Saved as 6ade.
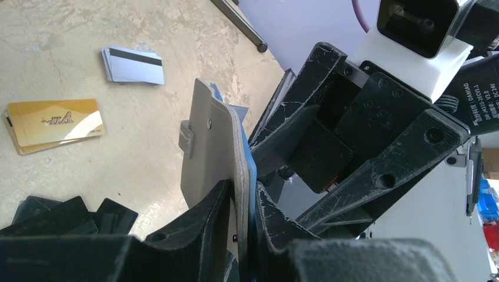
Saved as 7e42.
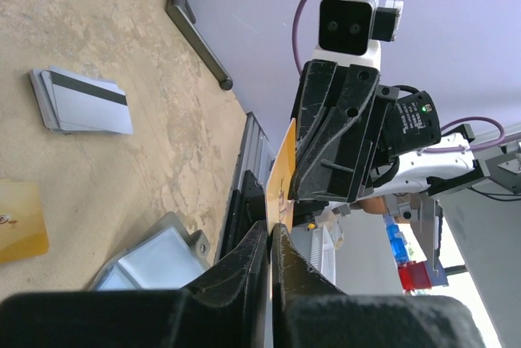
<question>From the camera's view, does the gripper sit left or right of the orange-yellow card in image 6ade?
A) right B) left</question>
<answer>A)</answer>
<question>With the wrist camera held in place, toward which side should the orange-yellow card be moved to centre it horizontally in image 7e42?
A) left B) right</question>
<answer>B)</answer>
